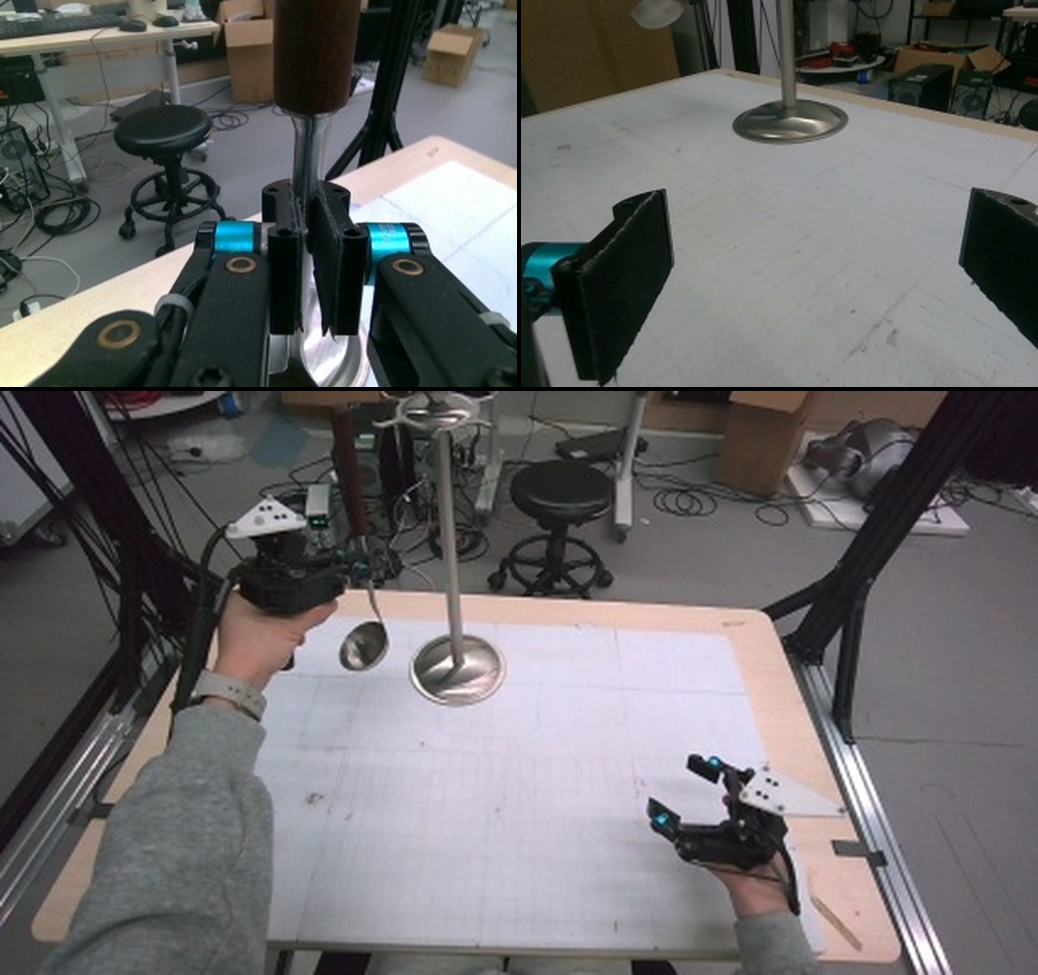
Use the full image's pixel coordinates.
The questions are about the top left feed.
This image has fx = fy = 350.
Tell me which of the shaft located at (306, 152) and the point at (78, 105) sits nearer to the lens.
It's the shaft located at (306, 152).

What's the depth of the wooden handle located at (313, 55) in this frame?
Around 8.3 cm.

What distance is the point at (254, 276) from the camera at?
6.6 cm.

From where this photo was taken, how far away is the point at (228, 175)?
About 173.4 cm from the camera.

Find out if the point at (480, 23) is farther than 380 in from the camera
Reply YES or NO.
NO

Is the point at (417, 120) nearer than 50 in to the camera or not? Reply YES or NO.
NO

